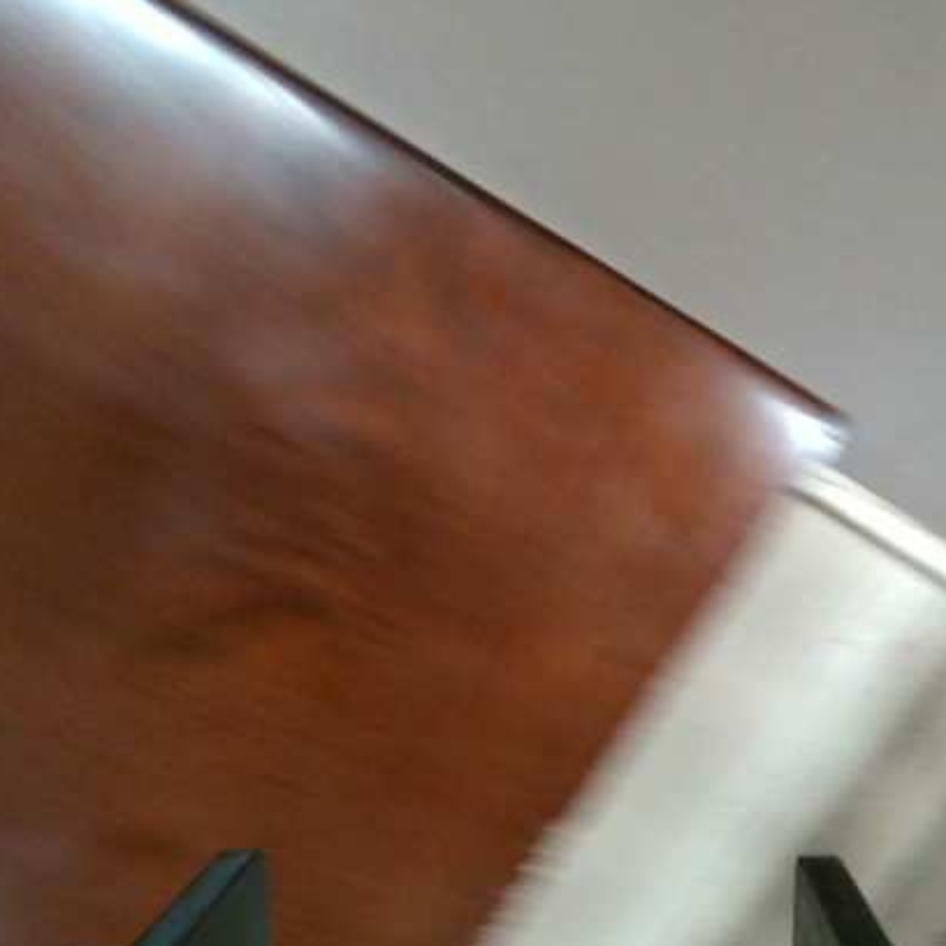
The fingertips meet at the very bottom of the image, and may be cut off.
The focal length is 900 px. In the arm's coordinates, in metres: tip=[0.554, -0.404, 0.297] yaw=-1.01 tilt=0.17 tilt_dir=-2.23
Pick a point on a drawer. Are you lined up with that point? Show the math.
Drawer: pixel (859, 692)
Where the gripper would land: (530, 700)
Gap right in the picture ≈ 0.176 m
Gap up in the picture ≈ -0.093 m
Picture right, in the arm's axes = (cos(yaw), sin(yaw)) = (cos(-1.01), sin(-1.01)) = (0.532, -0.847)
Picture up, in the arm's axes = (-sin(yaw), cos(yaw)) = (0.847, 0.532)
Move = gap right · picture right + gap up · picture up = 0.176 · (0.532, -0.847) + (-0.093) · (0.847, 0.532) = (0.015, -0.199) m
Target = tip + move = (0.554, -0.404) + (0.015, -0.199) = (0.569, -0.603) m
Distance to move = √(0.015² + (-0.199)²) = 0.200 m
Lined up (within 0.02 m)? 0.200 ≥ 0.02, so no
